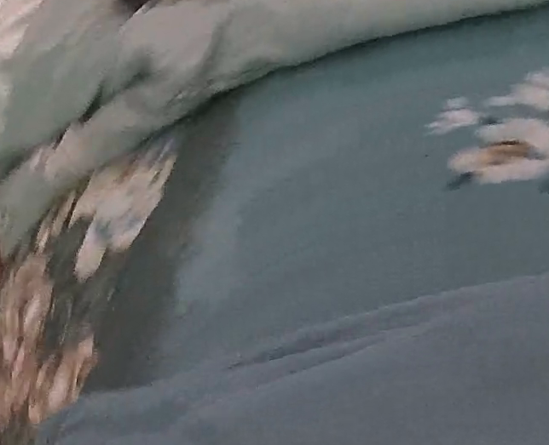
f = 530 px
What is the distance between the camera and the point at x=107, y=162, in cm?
59.1 centimeters
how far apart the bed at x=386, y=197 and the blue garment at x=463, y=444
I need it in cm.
15.1 centimeters
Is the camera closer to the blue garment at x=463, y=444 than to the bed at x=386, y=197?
yes
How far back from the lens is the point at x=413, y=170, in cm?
29.4 centimeters
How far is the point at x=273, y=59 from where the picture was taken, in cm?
41.9 centimeters
